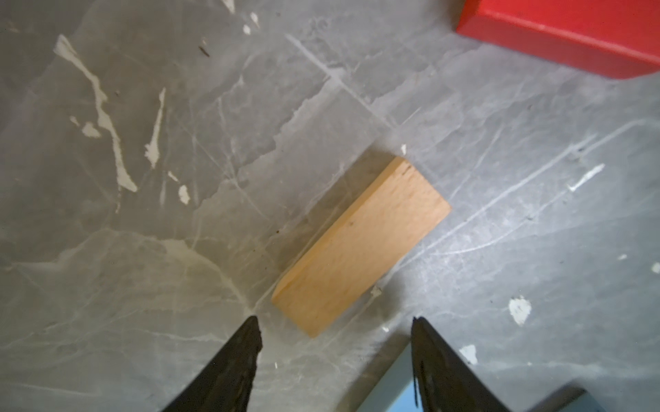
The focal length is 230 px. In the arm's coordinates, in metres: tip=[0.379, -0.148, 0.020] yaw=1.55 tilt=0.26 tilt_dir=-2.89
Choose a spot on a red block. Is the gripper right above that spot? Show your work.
Red block: at (599, 36)
Going straight down, the gripper lands at: (331, 331)
Error right in the image ≈ 0.078 m
Error up in the image ≈ 0.099 m
Image right, in the arm's axes = (cos(yaw), sin(yaw)) = (cos(1.55), sin(1.55)) = (0.021, 1.000)
Image up, in the arm's axes = (-sin(yaw), cos(yaw)) = (-1.000, 0.021)
Move = error right * image right + error up * image up = 0.078 * (0.021, 1.000) + 0.099 * (-1.000, 0.021) = (-0.097, 0.080) m
New position = tip + move = (0.379, -0.148) + (-0.097, 0.080) = (0.282, -0.068) m
Length of the move = sqrt((-0.097)^2 + 0.080^2) = 0.126 m
Lined up (within 0.02 m)? 0.126 >= 0.02, so no
